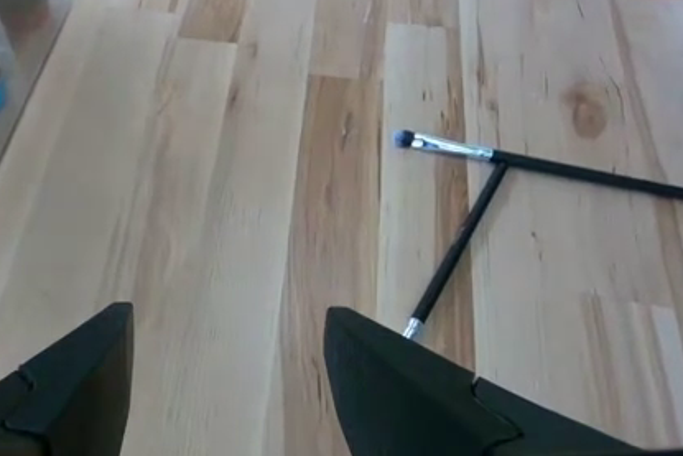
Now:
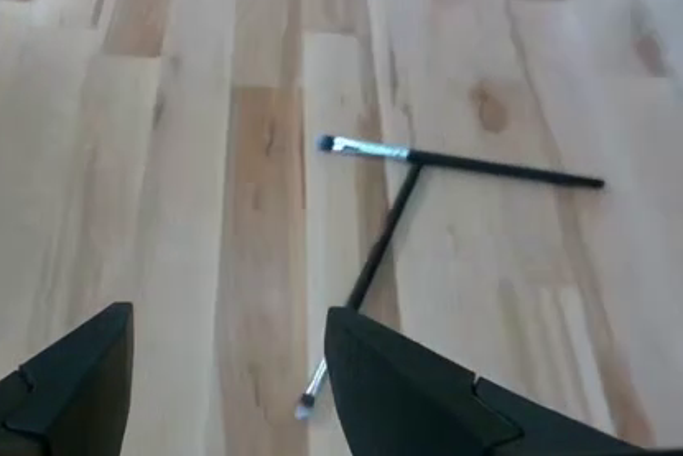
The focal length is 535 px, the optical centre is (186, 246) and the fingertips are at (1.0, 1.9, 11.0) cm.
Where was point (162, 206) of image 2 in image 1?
[231, 193]
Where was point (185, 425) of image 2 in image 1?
[244, 415]
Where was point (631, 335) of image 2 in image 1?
out of view
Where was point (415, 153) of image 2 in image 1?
[500, 155]
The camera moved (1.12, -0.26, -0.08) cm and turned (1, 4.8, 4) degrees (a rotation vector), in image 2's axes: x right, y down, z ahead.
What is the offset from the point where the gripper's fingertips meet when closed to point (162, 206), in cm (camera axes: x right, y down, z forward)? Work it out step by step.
In image 1: (231, 193)
Lens distortion: small
With the camera's turn undone = (231, 193) rotated by (-1, -4.8, -4) degrees = (183, 201)
Shift in x = 183 - 162 = 21 px
Pixels from centre = 183 - 186 = -3 px
Depth = (focal length * move right - pixels from centre * move ahead) / shift = (535 * 1.12 - (-3) * (-0.08)) / 21 = (599.2 - 0.24) / 21 = 598.96 / 21 = 28.5 cm
Right of the camera = (x - centre x) * depth / focal length = (162 - 186) * 28.5 / 535 = -1.3 cm
Down from the camera = (y - centre y) * depth / focal length = (206 - 246) * 28.5 / 535 = -2.1 cm
Offset = (right, down, depth) - fingertips = (-1.3, -2.1, 28.5) - (1.0, 1.9, 11.0) = (-2.3, -4.0, 17.5) cm
If I closed now, would that point be between the fingertips? no
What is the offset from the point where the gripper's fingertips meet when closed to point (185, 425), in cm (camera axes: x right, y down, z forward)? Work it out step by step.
In image 1: (244, 415)
Lens distortion: small
With the camera's turn undone = (244, 415) rotated by (-1, -4.8, -4) degrees = (211, 421)
Shift in x = 211 - 185 = 26 px
Pixels from centre = 211 - 186 = 25 px
Depth = (focal length * move right - pixels from centre * move ahead) / shift = (535 * 1.12 - 25 * (-0.08)) / 26 = (599.2 - (-2)) / 26 = 601.2 / 26 = 23.1 cm
Right of the camera = (x - centre x) * depth / focal length = (185 - 186) * 23.1 / 535 = 0.0 cm
Down from the camera = (y - centre y) * depth / focal length = (425 - 246) * 23.1 / 535 = 7.7 cm
Offset = (right, down, depth) - fingertips = (0.0, 7.7, 23.1) - (1.0, 1.9, 11.0) = (-1.0, 5.8, 12.1) cm
If I closed now, would that point be between the fingertips? no
